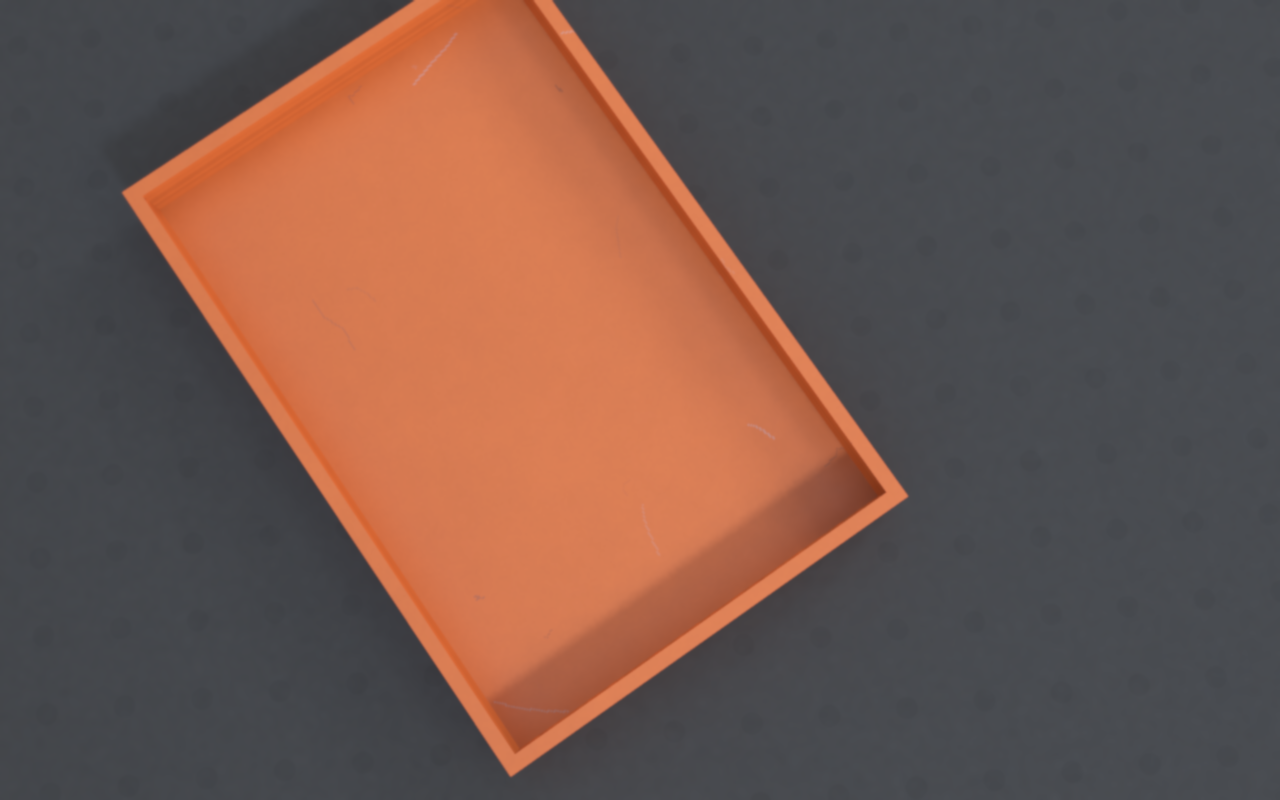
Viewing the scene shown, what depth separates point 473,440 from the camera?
0.22m

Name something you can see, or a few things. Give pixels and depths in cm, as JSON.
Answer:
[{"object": "tray", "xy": [513, 359], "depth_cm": 22.2}]

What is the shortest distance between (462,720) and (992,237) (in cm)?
11.0

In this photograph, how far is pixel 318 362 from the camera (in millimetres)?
222

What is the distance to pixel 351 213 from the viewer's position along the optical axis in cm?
22.5

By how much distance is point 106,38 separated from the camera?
23.2cm

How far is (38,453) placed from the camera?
22.3cm

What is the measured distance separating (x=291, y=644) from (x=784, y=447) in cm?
8.0

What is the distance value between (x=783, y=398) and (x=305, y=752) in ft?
0.29

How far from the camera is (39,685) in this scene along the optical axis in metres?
0.22

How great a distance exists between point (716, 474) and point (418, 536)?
0.05 m

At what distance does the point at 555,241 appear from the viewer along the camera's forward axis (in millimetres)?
224

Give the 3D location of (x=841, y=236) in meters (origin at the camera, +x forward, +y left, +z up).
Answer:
(0.227, -0.031, 0.025)

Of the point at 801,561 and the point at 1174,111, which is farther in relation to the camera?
the point at 1174,111

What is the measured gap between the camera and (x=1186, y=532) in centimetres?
22.1

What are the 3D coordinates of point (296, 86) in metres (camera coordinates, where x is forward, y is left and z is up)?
(0.219, 0.052, 0.047)
